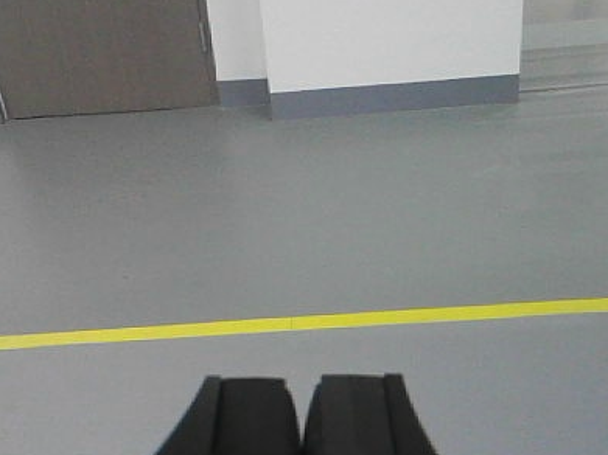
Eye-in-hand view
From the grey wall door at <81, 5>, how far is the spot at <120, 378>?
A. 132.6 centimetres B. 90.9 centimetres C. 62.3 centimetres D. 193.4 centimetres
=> D
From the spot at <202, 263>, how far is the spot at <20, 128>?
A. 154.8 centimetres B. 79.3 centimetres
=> A
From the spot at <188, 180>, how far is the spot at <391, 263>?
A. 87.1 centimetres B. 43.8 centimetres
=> A
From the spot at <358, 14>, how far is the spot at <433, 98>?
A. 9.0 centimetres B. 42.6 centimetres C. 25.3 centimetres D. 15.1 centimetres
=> B
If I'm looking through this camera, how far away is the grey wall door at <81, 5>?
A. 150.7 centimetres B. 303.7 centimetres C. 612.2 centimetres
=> B
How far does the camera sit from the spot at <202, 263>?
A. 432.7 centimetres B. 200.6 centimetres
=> B
